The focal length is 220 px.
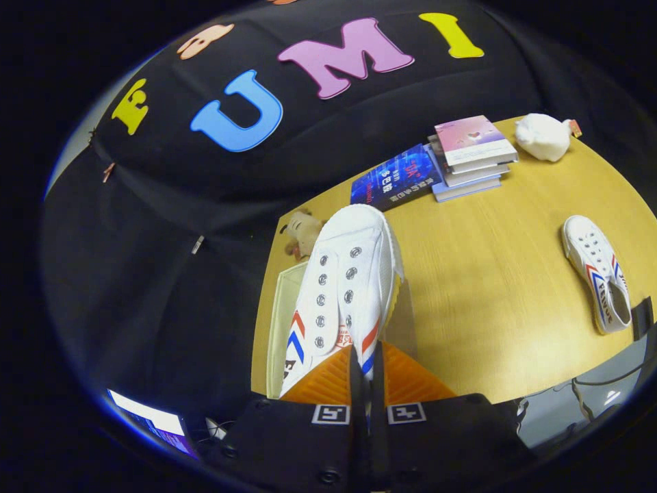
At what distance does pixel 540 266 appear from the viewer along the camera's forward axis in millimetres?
252

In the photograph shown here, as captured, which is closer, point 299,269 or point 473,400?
point 473,400

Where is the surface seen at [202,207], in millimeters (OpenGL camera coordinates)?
(-628, 223, -972)

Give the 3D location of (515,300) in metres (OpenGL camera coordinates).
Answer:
(0.296, -0.099, -0.258)

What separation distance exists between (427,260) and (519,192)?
11.33 inches

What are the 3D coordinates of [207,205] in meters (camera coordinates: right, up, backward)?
(-0.606, 0.233, -0.976)

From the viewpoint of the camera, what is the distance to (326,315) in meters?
0.147

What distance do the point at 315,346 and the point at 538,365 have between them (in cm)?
33.4

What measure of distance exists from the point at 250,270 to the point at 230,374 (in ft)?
1.967

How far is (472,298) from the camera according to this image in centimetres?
31.3

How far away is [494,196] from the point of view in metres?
0.388

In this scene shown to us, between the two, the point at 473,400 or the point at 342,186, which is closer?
the point at 473,400

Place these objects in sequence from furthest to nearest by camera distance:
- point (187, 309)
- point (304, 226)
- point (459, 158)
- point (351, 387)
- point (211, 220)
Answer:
1. point (211, 220)
2. point (187, 309)
3. point (304, 226)
4. point (459, 158)
5. point (351, 387)

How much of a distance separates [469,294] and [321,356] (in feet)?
1.011

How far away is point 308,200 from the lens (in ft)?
3.019

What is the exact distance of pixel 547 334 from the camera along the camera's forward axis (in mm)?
188

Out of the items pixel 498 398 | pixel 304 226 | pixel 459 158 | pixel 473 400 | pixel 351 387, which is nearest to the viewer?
pixel 473 400

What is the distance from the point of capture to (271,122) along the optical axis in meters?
0.672

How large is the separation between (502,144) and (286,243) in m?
0.794

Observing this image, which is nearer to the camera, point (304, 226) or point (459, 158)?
point (459, 158)

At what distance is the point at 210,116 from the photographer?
0.611 m

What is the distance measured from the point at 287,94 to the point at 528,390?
1029 mm

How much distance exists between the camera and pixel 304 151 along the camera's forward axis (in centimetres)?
78.5
